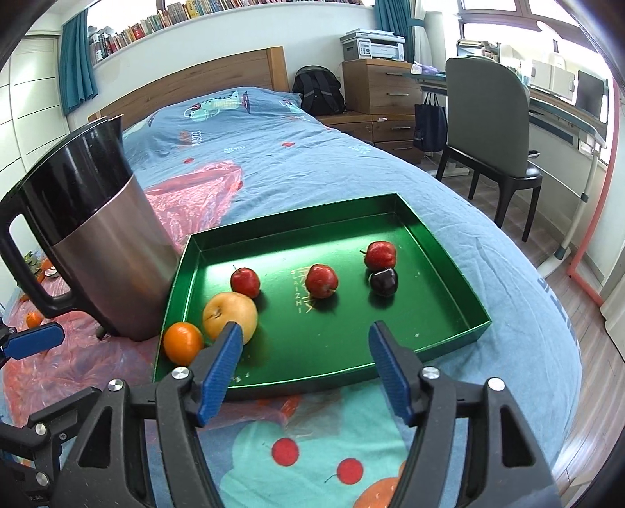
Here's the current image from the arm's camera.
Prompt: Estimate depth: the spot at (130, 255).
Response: Roughly 19.1 centimetres

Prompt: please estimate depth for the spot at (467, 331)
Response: Roughly 15.6 centimetres

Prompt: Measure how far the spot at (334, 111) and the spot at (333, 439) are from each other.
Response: Roughly 175.5 centimetres

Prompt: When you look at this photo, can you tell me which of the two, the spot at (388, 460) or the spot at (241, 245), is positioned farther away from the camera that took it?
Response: The spot at (241, 245)

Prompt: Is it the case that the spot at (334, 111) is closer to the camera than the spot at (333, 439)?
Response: No

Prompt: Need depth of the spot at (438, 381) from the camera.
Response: Roughly 6.7 centimetres

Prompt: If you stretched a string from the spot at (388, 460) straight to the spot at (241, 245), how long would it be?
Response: Roughly 29.8 centimetres

